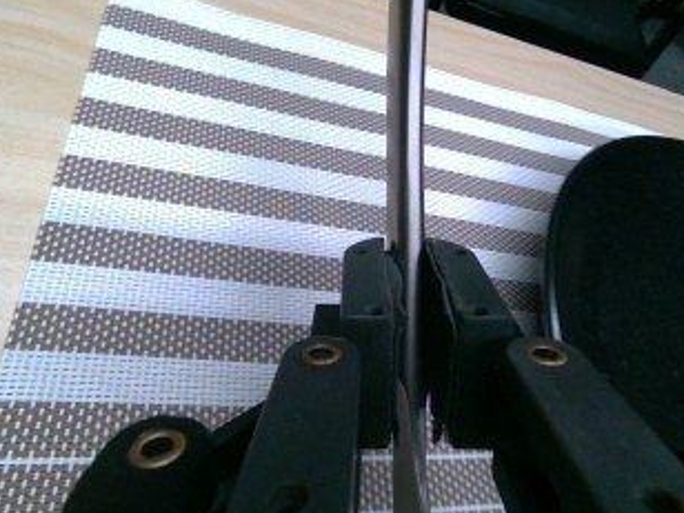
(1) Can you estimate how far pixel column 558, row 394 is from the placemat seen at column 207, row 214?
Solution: 10.8 cm
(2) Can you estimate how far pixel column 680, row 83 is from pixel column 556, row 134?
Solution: 201.0 cm
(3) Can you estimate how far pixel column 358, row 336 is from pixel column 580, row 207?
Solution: 12.2 cm
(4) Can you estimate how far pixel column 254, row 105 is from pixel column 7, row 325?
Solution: 9.9 cm
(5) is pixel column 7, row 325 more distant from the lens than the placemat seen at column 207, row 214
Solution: No
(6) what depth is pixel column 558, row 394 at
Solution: 6.2 cm
